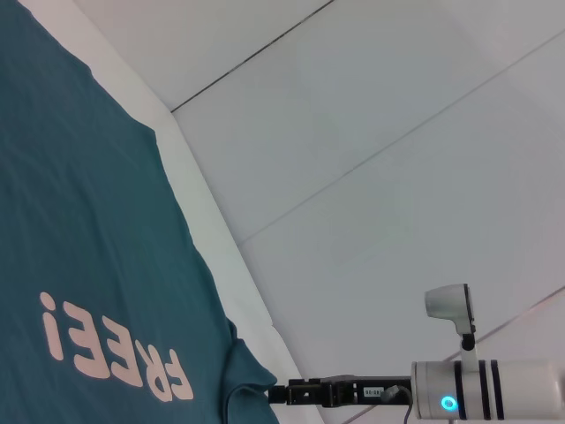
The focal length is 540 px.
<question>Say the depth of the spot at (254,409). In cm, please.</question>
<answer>About 54.6 cm from the camera.</answer>
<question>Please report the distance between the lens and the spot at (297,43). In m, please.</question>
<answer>Somewhere near 1.144 m.</answer>
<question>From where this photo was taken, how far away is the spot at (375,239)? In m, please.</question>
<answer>Around 0.934 m.</answer>
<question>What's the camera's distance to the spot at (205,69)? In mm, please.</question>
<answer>About 1143 mm from the camera.</answer>
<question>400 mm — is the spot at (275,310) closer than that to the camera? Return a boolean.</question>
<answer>False</answer>
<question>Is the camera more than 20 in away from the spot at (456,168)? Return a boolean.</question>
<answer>True</answer>
